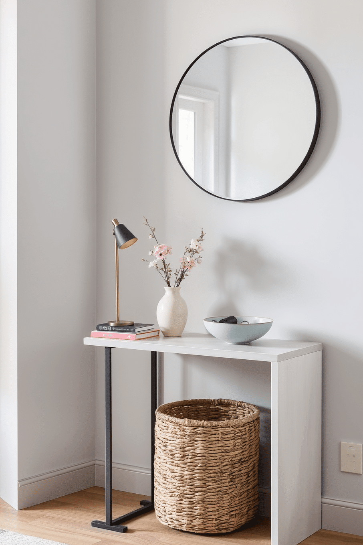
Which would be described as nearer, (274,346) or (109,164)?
(274,346)

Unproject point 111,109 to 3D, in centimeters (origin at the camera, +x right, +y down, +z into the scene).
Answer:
(-31, -73, 295)

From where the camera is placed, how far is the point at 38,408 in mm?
2734

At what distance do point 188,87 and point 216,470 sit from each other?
1498mm

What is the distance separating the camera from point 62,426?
9.36 ft

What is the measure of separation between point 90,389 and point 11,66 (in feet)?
4.69

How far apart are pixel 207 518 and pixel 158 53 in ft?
6.14

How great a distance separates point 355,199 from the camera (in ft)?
7.67

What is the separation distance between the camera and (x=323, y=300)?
2415 millimetres

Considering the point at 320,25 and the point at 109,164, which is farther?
the point at 109,164

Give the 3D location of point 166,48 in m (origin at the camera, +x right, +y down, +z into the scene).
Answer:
(-0.06, -0.95, 2.78)

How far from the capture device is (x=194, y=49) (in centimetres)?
270

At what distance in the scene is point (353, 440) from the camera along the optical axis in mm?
2355

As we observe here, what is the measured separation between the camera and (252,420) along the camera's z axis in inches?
92.9

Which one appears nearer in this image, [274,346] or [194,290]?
[274,346]

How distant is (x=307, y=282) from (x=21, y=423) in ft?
4.16

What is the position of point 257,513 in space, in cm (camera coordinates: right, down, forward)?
(29, 93, 255)

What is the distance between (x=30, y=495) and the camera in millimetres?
2667

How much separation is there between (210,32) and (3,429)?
1.83m

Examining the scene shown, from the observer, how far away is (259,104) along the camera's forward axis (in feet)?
8.26

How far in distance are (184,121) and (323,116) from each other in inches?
23.6
